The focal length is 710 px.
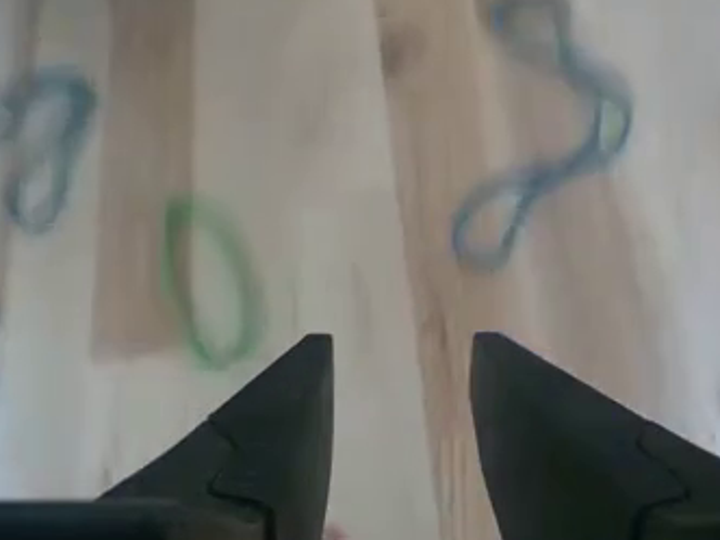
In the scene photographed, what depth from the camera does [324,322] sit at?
10.47 inches

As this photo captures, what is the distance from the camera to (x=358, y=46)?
0.307 metres

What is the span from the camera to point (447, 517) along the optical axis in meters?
0.232

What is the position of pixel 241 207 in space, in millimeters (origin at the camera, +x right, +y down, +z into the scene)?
(-49, -26, 292)

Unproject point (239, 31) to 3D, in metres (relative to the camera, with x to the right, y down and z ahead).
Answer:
(-0.057, -0.112, 0.326)

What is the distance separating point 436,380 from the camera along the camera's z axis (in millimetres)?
248

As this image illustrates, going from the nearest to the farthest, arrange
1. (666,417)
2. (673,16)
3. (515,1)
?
(666,417) < (673,16) < (515,1)

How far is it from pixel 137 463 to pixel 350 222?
0.121 metres

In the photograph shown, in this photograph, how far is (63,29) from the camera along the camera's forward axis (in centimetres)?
35.7

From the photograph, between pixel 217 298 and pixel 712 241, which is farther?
pixel 217 298

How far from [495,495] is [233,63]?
0.268 metres

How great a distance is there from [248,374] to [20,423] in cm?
9.9

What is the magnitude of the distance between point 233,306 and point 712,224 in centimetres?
17.6

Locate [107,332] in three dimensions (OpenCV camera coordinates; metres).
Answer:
(-0.104, 0.026, 0.287)

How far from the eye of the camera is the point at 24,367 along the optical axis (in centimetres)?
29.1

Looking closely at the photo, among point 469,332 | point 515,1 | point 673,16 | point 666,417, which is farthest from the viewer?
point 515,1

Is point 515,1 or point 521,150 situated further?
point 515,1

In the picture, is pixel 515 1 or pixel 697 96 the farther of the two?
pixel 515 1

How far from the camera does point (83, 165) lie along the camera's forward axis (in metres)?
0.321

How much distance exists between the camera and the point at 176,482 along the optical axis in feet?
0.204

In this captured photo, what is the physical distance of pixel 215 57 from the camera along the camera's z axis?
1.063 feet

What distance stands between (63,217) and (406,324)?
16.6cm

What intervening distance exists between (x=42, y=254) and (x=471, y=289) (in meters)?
0.189
